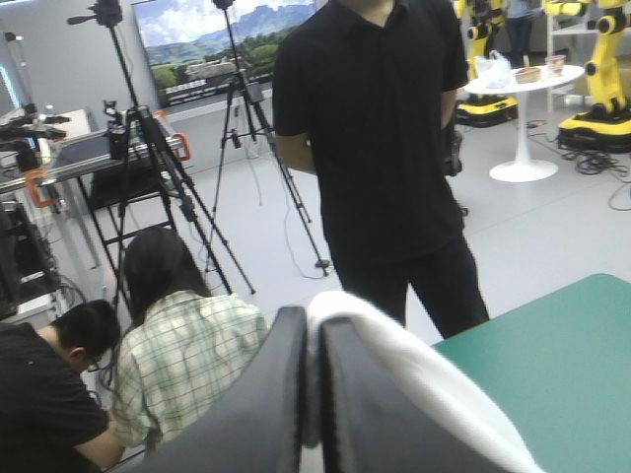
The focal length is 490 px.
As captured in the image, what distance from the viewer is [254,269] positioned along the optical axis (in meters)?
3.093

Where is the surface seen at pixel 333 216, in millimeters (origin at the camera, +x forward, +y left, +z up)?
(1224, -56, -10)

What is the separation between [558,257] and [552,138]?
6.692 ft

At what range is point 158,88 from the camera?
443.8 centimetres

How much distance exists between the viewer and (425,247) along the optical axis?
4.022 ft

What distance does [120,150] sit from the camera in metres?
2.419

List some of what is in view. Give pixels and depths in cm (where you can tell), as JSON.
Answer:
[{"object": "T-shirt", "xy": [395, 364]}, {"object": "table", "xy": [562, 345], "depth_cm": 89.4}]

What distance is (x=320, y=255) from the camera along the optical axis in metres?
3.090

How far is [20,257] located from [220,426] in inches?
99.64

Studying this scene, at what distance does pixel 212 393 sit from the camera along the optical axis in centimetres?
107.6

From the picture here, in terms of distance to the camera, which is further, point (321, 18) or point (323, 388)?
point (321, 18)

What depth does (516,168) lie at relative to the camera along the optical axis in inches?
146.47

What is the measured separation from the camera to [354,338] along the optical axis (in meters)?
0.097

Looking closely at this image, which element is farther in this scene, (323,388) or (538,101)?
(538,101)

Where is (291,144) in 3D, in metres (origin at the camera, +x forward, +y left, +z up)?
(1.138, 0.047, 0.159)

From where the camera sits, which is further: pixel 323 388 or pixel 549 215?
pixel 549 215

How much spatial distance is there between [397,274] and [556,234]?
1895 millimetres

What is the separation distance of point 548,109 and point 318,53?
4.502m
